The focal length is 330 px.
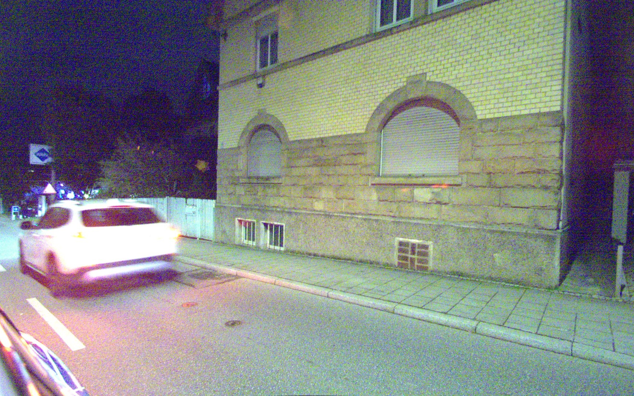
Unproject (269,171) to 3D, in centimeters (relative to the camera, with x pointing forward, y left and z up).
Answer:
(956, 122, 71)

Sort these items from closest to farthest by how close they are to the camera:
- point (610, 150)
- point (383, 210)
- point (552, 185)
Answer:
1. point (552, 185)
2. point (383, 210)
3. point (610, 150)

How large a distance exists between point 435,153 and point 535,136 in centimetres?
168

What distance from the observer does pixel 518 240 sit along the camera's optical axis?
5.23m

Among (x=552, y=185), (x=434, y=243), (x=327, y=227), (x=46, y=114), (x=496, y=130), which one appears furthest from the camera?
(x=46, y=114)

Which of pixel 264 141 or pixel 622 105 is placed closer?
pixel 264 141

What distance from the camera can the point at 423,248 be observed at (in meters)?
6.26

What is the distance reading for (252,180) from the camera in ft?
31.7

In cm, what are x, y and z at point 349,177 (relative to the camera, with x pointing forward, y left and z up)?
(742, -84, 42)

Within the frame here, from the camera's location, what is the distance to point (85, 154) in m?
29.4

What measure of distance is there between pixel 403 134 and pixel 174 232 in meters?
4.71

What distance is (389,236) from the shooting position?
21.9 ft

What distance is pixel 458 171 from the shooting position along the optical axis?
239 inches

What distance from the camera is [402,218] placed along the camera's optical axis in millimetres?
6522

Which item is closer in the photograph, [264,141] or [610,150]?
[264,141]

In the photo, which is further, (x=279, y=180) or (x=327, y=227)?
(x=279, y=180)

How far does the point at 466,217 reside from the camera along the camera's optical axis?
228 inches

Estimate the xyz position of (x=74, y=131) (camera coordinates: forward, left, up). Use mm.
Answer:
(26697, 19228, 5188)

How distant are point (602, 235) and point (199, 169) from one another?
21655mm

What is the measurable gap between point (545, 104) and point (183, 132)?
47.3m

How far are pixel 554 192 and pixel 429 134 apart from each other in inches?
91.3

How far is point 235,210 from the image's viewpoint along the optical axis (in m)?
10.1

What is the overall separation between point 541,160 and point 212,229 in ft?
30.7
